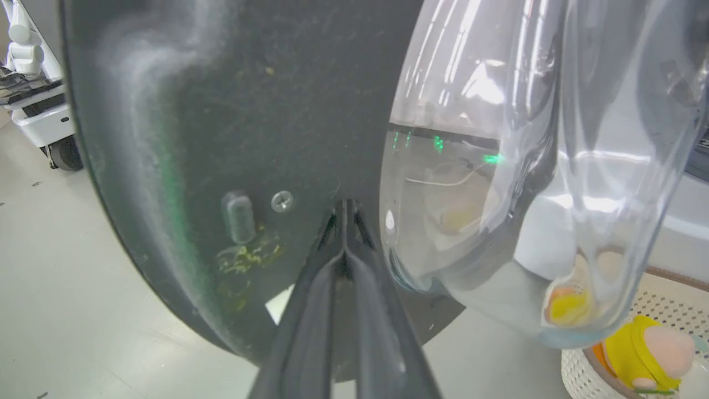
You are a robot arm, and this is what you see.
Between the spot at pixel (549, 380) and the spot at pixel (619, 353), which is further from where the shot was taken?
spot at pixel (549, 380)
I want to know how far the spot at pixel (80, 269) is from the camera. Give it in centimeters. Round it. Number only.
67
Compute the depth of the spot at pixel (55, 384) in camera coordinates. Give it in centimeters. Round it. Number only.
49
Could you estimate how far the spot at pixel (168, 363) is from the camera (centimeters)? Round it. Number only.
57
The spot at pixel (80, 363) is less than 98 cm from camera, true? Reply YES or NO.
YES
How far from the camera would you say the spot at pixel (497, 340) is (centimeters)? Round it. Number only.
51
